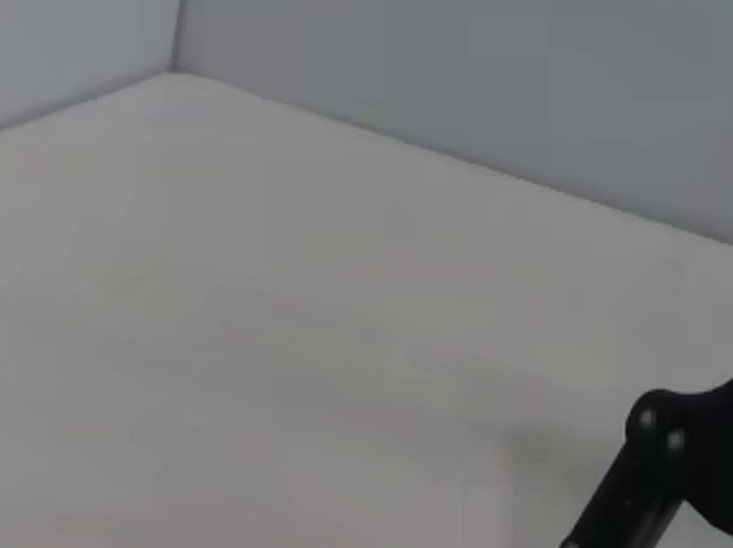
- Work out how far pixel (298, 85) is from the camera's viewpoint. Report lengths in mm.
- 944 millimetres
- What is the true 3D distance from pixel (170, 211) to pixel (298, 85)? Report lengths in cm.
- 21.7 centimetres
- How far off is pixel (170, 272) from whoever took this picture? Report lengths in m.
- 0.686 metres
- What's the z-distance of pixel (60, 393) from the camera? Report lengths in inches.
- 22.3 inches
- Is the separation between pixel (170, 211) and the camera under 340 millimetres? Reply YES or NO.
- NO
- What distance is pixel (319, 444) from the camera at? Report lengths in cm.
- 57.1 centimetres
